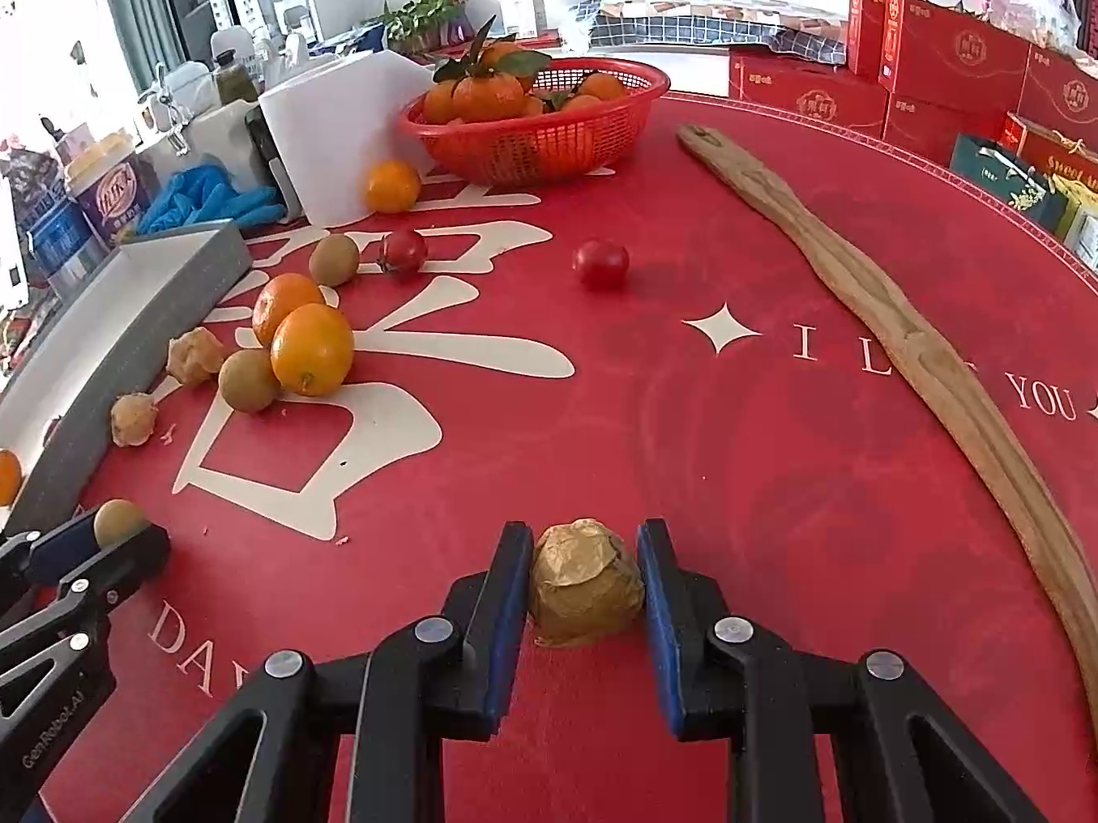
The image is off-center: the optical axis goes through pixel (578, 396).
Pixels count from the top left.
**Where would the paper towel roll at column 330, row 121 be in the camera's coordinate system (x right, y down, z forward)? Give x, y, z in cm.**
(-14.6, -16.4, 22.6)

